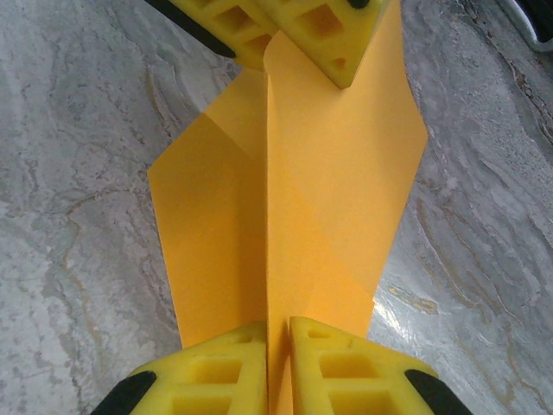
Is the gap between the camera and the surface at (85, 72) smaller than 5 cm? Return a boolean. False
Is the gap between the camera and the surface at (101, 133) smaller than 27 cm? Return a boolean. True
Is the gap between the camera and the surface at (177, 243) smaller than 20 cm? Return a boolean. True
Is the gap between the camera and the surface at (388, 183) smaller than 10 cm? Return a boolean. False
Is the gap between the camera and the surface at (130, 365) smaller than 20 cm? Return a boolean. True
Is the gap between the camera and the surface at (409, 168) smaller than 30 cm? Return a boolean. True
